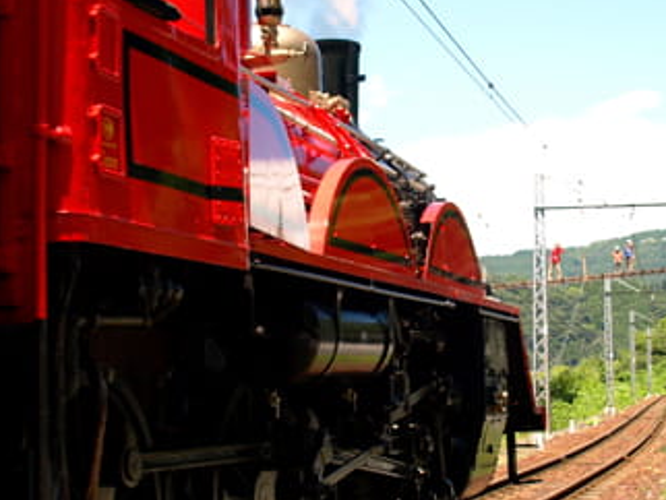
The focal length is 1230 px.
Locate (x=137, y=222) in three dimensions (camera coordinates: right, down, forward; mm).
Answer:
(-764, -109, 4787)

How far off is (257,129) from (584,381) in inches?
2646

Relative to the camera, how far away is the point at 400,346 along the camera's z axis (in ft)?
28.6

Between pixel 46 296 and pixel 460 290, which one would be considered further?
pixel 460 290

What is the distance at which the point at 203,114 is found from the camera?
550 cm

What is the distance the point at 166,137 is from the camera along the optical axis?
511 centimetres

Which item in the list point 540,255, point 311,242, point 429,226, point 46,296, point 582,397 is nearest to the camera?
point 46,296

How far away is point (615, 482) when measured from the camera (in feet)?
59.2

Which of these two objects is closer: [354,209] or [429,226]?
[354,209]

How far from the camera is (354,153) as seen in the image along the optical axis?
9608 mm

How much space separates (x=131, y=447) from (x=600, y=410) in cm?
5049

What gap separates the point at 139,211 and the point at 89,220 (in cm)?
44

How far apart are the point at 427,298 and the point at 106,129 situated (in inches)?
189

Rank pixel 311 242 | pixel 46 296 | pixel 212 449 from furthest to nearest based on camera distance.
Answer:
pixel 311 242 → pixel 212 449 → pixel 46 296

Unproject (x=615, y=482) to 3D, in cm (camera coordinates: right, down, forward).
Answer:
(411, 339, 1803)

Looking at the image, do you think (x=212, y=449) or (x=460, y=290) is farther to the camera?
(x=460, y=290)

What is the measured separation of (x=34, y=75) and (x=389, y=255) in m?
4.70

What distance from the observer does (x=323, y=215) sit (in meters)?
7.61

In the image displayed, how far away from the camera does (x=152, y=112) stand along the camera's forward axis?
5.01m

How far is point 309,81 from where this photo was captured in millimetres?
10074

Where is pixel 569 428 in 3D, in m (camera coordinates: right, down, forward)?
(6.67, 5.04, 34.82)

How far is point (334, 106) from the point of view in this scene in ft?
32.0

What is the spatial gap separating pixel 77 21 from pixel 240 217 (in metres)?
1.50
